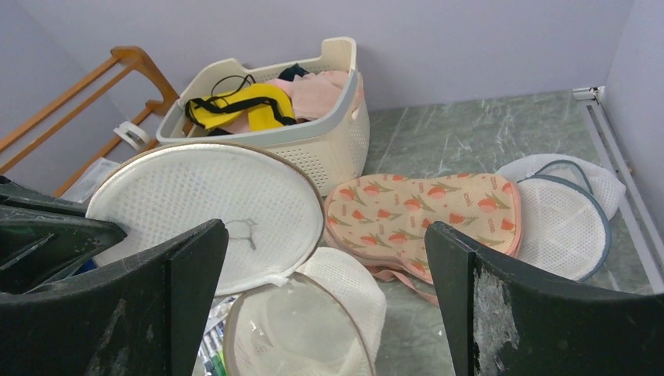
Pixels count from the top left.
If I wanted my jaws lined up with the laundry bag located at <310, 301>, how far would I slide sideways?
2.0 cm to the left to line up with the laundry bag located at <310, 301>.
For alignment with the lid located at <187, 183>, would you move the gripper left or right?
Left for the lid located at <187, 183>.
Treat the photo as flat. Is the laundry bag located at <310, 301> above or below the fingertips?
In the photo, the laundry bag located at <310, 301> is below the fingertips.
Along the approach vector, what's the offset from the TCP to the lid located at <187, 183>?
I'd say 6.0 cm.
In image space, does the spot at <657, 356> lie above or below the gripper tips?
In the photo, the spot at <657, 356> is below the gripper tips.
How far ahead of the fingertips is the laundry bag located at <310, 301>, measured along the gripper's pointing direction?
3.7 cm along the approach axis.
